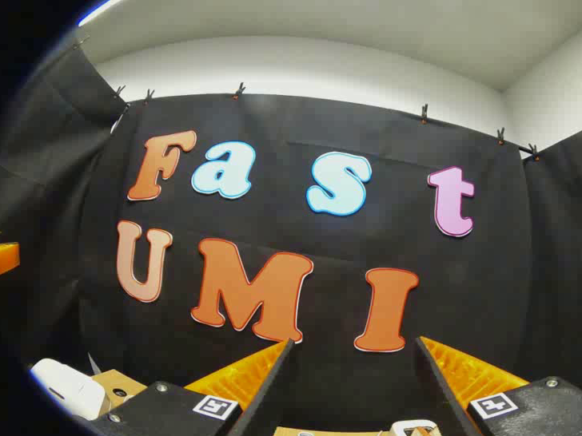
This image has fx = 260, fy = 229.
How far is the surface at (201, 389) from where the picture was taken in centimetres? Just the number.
8.4
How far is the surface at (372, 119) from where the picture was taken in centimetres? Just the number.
89.7
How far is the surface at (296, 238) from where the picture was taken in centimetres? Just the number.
77.4
